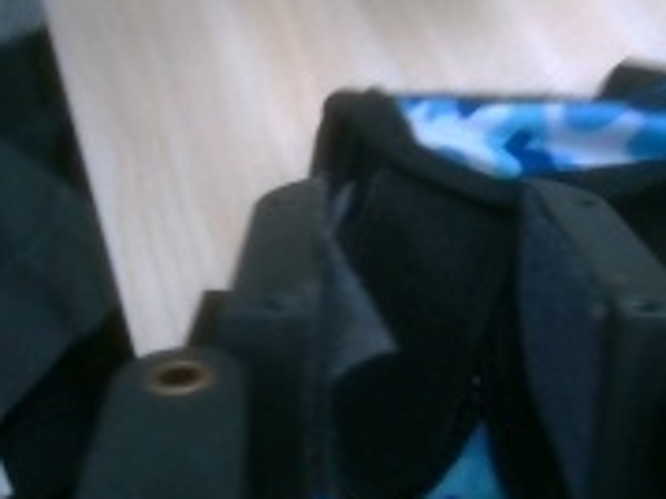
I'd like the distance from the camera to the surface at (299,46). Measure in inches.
From where the picture was taken, the surface at (299,46) is about 6.6 inches away.
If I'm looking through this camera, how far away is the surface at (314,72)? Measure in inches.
Along the camera's viewing axis, the surface at (314,72) is 6.5 inches out.
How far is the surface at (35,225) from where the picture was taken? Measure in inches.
The scene depth at the surface at (35,225) is 9.7 inches.
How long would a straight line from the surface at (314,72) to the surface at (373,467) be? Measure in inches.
The distance separating the surface at (314,72) and the surface at (373,467) is roughly 3.4 inches.
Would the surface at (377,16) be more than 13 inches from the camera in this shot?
No.
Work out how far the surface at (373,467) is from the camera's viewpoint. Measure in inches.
In camera coordinates, the surface at (373,467) has a depth of 4.3 inches.
